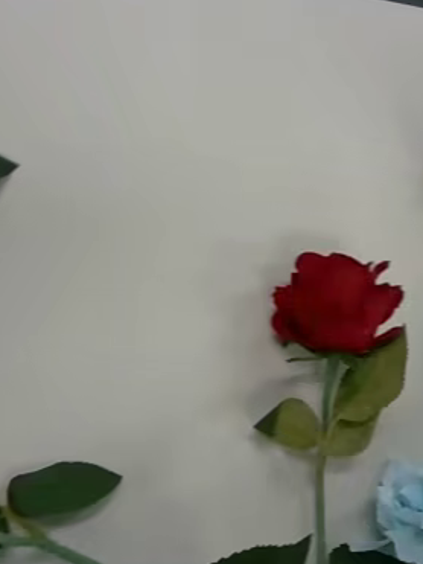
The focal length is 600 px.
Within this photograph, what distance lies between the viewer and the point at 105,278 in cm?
36.1

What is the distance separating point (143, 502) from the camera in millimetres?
327

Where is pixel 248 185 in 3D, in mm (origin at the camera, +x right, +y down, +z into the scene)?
(27, -69, 435)

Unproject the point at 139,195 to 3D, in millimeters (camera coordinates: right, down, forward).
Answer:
(-45, -54, 390)

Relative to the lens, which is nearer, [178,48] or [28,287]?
[28,287]

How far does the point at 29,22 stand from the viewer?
395 millimetres

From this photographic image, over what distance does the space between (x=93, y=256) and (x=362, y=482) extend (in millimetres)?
234

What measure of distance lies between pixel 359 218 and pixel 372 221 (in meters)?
0.01

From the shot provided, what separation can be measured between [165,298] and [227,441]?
9.6 cm

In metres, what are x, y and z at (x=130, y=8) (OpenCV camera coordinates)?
(-0.055, -0.189, 0.436)

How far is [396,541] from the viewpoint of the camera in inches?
13.63

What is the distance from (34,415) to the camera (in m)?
0.32

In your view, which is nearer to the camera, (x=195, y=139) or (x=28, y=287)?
(x=28, y=287)

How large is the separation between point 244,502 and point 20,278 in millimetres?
184

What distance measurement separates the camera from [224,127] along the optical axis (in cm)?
44.3

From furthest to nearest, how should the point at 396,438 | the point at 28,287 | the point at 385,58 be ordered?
the point at 385,58, the point at 396,438, the point at 28,287

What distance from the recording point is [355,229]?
0.47 m

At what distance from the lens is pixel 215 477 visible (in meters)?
0.35

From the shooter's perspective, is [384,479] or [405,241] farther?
[405,241]

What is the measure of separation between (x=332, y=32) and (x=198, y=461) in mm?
392

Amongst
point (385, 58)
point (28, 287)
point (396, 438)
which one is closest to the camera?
point (28, 287)

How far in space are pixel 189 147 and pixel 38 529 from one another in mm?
260

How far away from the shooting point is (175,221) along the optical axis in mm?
397
